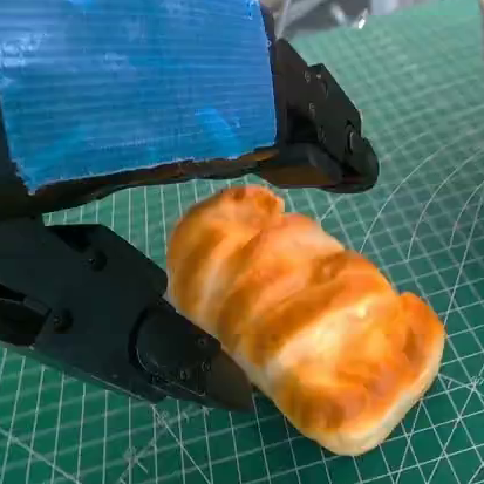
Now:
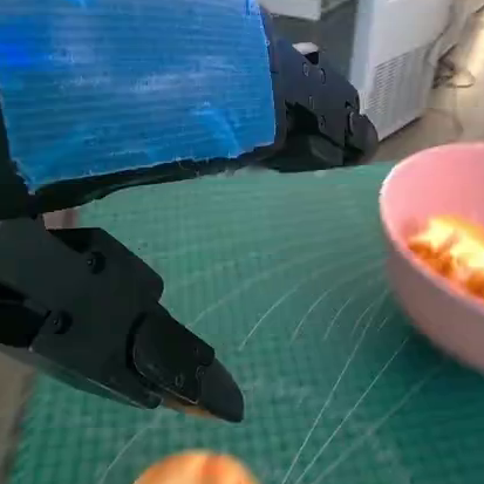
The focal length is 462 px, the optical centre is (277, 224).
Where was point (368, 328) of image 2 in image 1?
[475, 226]
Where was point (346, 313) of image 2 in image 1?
[434, 209]
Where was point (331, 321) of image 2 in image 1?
[413, 226]
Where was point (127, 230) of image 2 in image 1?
hidden
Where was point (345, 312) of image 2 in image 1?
[432, 208]
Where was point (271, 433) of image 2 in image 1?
hidden
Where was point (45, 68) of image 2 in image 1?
on the gripper
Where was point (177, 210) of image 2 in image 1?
hidden
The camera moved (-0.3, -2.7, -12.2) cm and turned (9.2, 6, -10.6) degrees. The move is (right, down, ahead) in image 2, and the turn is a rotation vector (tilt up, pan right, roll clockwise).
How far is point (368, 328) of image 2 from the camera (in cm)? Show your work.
Match in image 1: (475, 226)
Lens distortion: small
Corrected for the turn = (475, 226) rotated by (-9.2, -6, 10.6) degrees = (413, 331)
Disparity in x = 413 - 368 = 45 px
Pixels from centre = 413 - 277 = 136 px
Depth = (focal length × move right - pixels from centre × move ahead) / disparity = (462 × (-0.3) - 136 × (-12.2)) / 45 = (-138.6 - (-1659.2)) / 45 = 1520.6 / 45 = 33.8 cm
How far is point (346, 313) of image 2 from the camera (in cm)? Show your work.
Match in image 1: (434, 209)
Lens distortion: small
Corrected for the turn = (434, 209) rotated by (-9.2, -6, 10.6) degrees = (377, 307)
Disparity in x = 377 - 346 = 31 px
Pixels from centre = 377 - 277 = 100 px
Depth = (focal length × move right - pixels from centre × move ahead) / disparity = (462 × (-0.3) - 100 × (-12.2)) / 31 = (-138.6 - (-1220)) / 31 = 1081.4 / 31 = 34.9 cm
